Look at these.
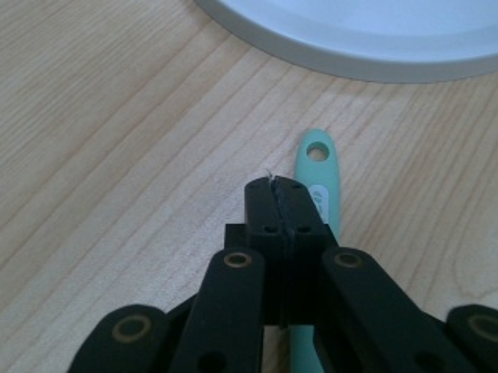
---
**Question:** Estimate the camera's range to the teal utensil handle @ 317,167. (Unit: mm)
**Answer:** 117 mm

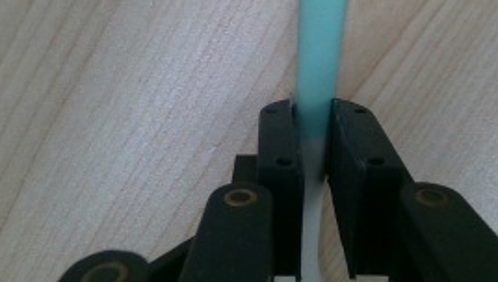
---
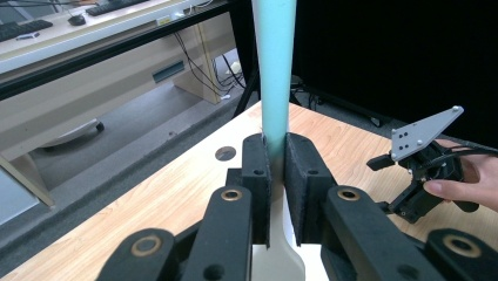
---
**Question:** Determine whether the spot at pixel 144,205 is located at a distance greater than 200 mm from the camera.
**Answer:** Yes

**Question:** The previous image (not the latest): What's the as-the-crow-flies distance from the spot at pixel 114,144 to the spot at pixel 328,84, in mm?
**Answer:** 62 mm

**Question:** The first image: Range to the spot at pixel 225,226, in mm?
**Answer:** 114 mm

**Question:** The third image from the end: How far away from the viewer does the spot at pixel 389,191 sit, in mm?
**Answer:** 117 mm

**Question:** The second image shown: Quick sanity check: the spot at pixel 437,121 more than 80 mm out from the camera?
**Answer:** Yes

